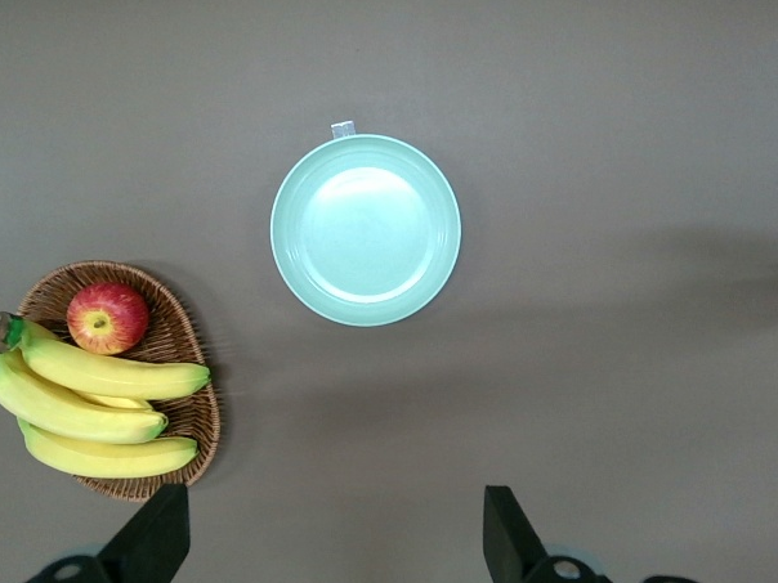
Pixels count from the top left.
**How much farther forward along the gripper's axis is the plate at column 363, row 214 than the fingertips?**
38.1 cm

**Before grasping the plate at column 363, row 214, what lateral and vertical alignment move is needed?**
right: 0.3 cm / up: 12.8 cm

